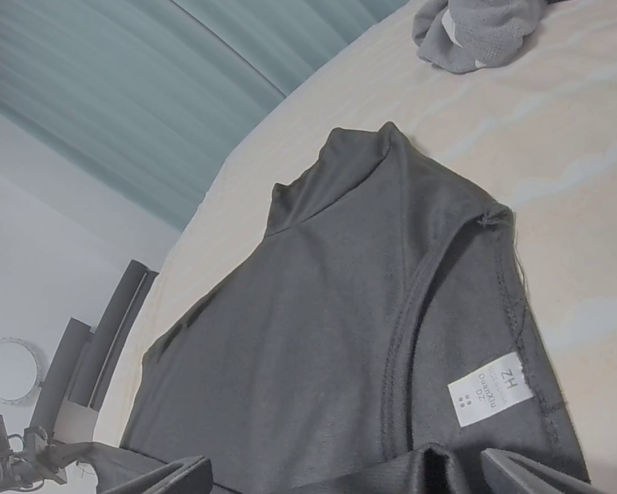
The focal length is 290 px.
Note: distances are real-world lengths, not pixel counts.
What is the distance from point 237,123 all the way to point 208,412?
184.8 centimetres

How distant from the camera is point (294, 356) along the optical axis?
0.622 feet

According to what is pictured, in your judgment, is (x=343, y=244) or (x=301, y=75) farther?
(x=301, y=75)

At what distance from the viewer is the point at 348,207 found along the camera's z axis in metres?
0.247

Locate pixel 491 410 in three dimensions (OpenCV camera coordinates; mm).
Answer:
(69, 59, 87)

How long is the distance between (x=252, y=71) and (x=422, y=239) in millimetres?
1714

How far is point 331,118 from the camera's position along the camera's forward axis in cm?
49.3

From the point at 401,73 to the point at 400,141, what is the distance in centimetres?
23.9

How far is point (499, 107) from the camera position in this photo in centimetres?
18.9

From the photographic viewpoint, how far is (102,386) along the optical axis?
176.8 cm

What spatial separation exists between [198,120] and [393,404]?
208.9cm

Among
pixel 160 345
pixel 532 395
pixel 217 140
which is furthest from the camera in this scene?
pixel 217 140

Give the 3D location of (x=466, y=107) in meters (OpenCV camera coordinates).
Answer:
(0.126, -0.120, 0.220)

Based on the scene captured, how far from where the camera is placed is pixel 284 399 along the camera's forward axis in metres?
0.172

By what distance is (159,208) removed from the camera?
8.621ft

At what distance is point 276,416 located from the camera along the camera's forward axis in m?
0.168

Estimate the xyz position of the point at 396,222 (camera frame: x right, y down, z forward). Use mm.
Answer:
(57, -17, 189)

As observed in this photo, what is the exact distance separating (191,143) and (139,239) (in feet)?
3.355

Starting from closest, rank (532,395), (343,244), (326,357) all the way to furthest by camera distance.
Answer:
1. (532,395)
2. (326,357)
3. (343,244)

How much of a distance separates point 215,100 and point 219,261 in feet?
5.165

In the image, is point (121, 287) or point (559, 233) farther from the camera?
point (121, 287)

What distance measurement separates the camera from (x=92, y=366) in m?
1.770
